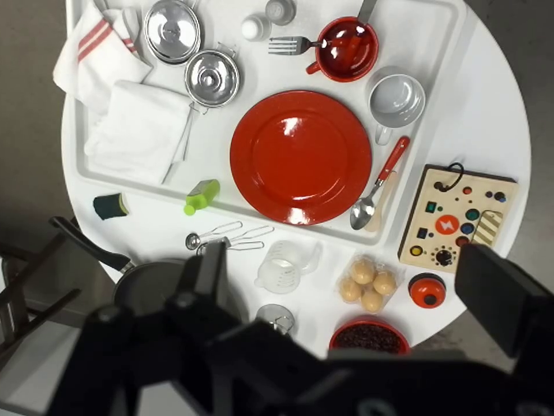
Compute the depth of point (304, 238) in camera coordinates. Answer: 863 millimetres
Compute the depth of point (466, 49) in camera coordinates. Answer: 665 millimetres
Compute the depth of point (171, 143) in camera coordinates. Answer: 791 millimetres
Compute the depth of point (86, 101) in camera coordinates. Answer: 766 millimetres
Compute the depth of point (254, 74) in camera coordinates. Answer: 731 millimetres
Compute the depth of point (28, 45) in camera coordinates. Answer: 1506 millimetres
